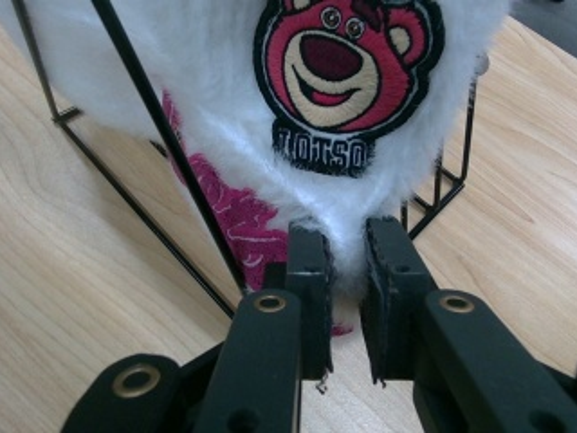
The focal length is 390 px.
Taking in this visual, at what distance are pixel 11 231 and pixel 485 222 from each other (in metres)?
0.260

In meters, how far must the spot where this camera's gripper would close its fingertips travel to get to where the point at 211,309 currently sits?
0.104

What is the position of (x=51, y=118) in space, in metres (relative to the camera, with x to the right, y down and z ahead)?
(-0.137, -0.057, 0.232)

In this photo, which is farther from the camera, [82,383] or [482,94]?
[482,94]

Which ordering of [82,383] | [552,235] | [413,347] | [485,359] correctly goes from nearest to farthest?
1. [485,359]
2. [413,347]
3. [82,383]
4. [552,235]

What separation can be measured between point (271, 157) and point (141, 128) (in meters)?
0.075

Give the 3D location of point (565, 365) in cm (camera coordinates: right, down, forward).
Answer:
(14.7, 7.9, 19.9)

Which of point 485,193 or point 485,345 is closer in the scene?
point 485,345

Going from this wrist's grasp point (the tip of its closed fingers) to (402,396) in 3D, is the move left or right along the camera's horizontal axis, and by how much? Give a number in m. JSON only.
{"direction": "right", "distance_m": 0.040}

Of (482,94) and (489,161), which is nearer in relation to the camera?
(489,161)

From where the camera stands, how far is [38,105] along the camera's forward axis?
23.6 centimetres

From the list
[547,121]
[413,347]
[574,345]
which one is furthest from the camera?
[547,121]

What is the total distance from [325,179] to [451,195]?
0.172 meters

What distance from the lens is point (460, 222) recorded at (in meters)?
0.231

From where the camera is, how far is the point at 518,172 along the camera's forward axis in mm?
255

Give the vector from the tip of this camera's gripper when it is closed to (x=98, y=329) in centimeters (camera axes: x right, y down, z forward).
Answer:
(-10.1, 4.5, 7.2)

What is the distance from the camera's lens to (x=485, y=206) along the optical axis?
0.239m

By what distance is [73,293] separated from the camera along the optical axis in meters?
0.190

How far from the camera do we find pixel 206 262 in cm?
20.3

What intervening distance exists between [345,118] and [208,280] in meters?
0.136

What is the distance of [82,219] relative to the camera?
20.7 cm

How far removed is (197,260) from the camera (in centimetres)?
20.3

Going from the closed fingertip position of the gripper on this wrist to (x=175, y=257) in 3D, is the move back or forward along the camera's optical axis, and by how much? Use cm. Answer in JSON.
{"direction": "forward", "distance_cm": 9.1}

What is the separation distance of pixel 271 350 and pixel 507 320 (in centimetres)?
19.8

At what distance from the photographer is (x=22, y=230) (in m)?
0.201

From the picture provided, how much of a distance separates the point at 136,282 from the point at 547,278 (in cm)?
22.7

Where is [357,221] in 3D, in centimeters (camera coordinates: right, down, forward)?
(1.7, 0.1, 9.4)
